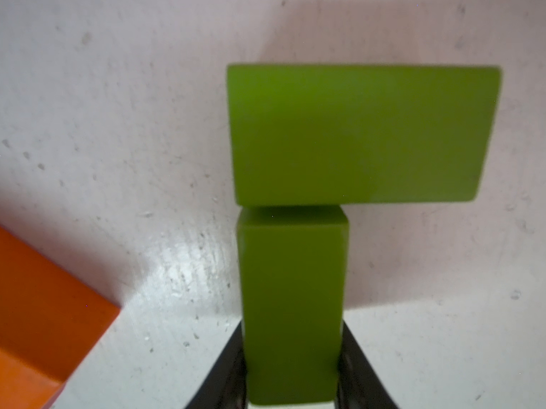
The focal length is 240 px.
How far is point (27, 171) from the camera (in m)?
0.08
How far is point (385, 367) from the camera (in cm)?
11.8
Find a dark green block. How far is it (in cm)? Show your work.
Location: (291, 276)
Opposite edges: (242, 307), (343, 304)
Apparent size = √((343 − 242)² + (307 − 304)²) = 101 px
Real size ≈ 2.9 cm
Distance from the camera = focal length × real size / apparent size = 240 × 2.9 / 101 = 6.9 cm
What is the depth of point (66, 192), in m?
0.08
